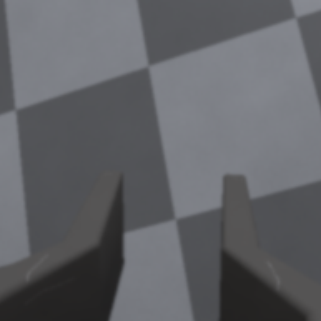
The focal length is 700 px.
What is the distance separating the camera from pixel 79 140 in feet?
0.824

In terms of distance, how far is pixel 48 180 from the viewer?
0.253m

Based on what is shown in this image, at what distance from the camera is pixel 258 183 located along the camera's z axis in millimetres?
222

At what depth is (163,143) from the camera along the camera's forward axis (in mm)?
238
